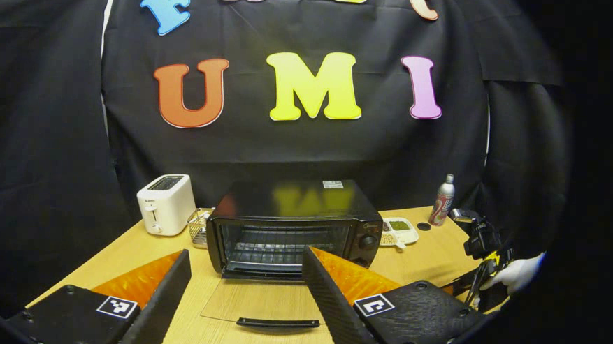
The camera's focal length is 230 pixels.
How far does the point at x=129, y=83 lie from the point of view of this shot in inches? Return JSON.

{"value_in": 23.0}

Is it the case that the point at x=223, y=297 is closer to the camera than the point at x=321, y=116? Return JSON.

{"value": true}

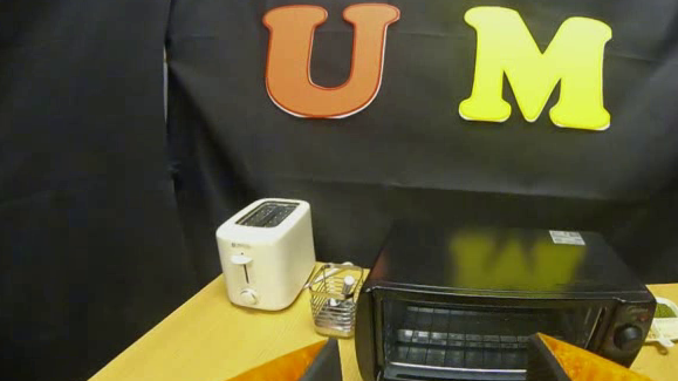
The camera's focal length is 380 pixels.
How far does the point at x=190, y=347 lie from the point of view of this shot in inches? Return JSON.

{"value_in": 19.0}

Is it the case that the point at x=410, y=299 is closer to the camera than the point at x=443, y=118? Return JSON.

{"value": true}

